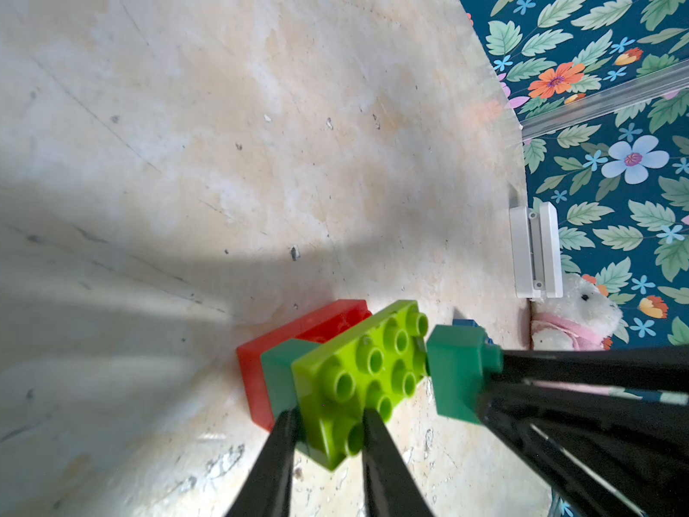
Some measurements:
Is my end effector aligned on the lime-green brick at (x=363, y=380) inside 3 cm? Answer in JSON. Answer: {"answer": true}
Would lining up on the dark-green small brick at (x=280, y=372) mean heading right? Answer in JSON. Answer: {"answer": false}
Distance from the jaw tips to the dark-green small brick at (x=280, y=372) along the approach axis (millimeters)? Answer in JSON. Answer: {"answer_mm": 5}
